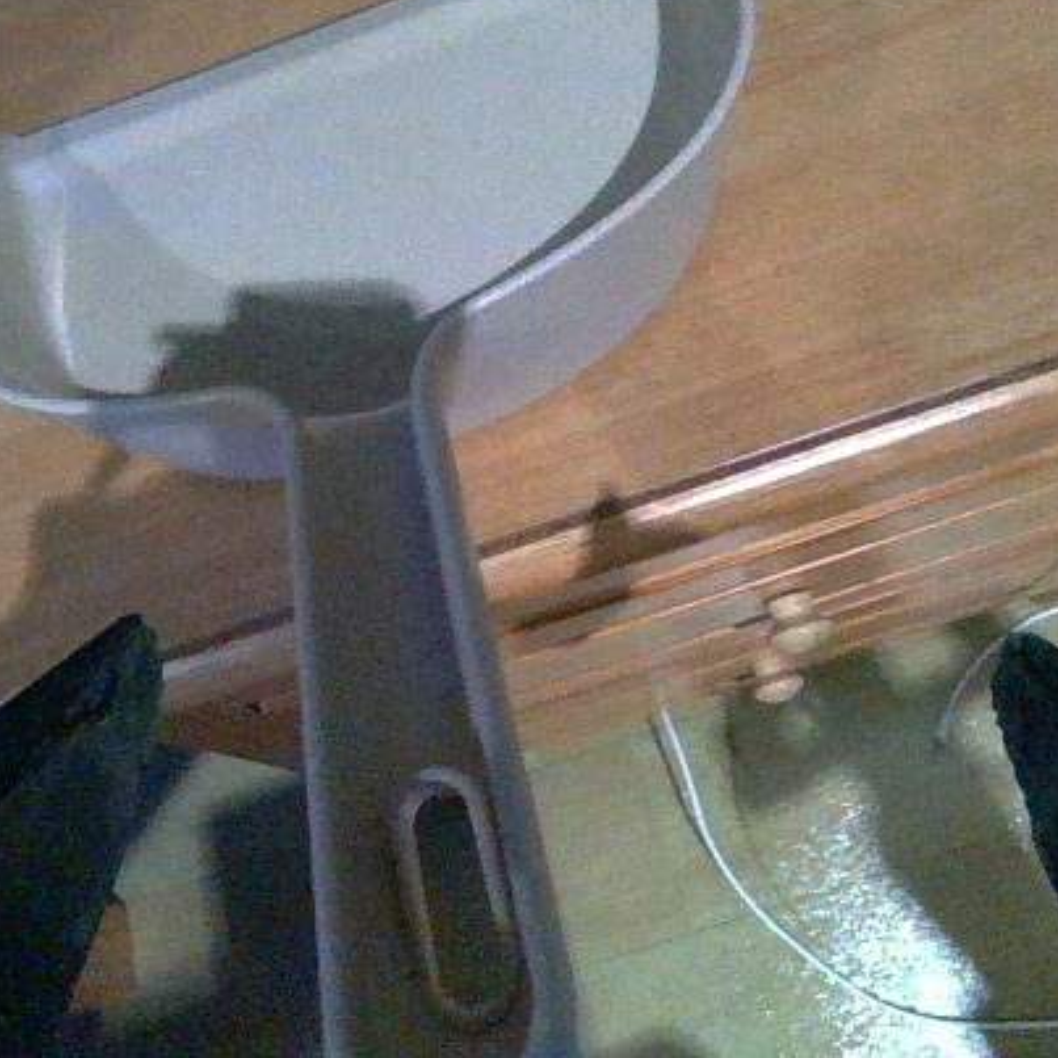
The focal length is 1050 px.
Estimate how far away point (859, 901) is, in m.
0.650
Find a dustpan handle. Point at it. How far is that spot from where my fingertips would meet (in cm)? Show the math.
Where the fingertips would meet: at (573, 661), depth ≈ 10.2 cm
Dustpan handle: at (410, 736), depth ≈ 16.0 cm
Forward = object depth - fingertip depth = 16.0 - 10.2 = 5.8 cm
Right of the fingertips ≈ -2.0 cm
Down from the fingertips ≈ 2.4 cm
Straight-line distance = sqrt(forward^2 + right^2 + down^2) = sqrt(5.8^2 + (-2.0)^2 + 2.4^2) = 6.6 cm
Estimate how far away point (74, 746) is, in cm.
8.3
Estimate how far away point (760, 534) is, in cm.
29.0
